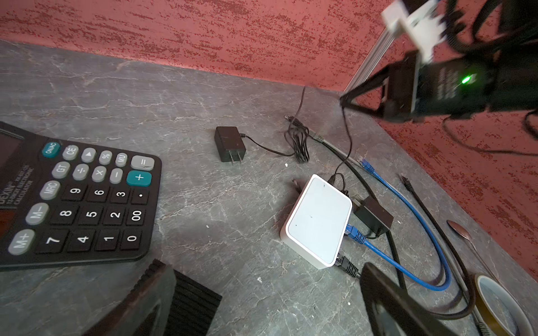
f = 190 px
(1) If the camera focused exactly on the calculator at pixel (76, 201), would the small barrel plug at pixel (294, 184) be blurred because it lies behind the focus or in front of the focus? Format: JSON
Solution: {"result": "behind the focus"}
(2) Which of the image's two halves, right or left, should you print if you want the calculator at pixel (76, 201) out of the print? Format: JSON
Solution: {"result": "right"}
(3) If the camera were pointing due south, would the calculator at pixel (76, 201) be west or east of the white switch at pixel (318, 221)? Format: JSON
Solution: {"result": "east"}
